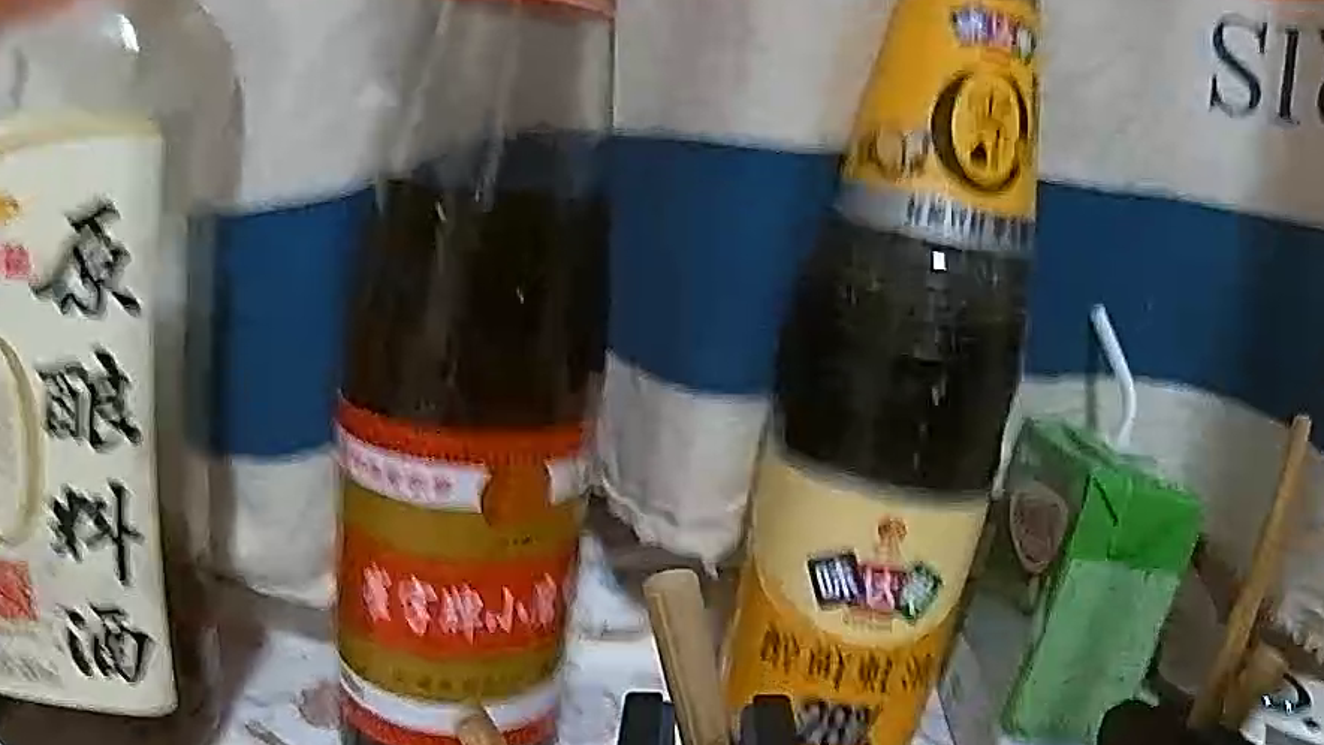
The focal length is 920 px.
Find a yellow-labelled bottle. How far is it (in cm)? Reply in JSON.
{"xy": [892, 383], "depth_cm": 20.5}
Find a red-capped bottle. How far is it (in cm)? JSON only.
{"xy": [467, 383], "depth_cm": 19.0}
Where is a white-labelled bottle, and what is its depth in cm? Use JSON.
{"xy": [63, 383], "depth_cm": 16.2}
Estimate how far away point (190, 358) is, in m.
0.191
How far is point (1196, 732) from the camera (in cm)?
17.3
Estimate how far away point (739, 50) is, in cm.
20.3
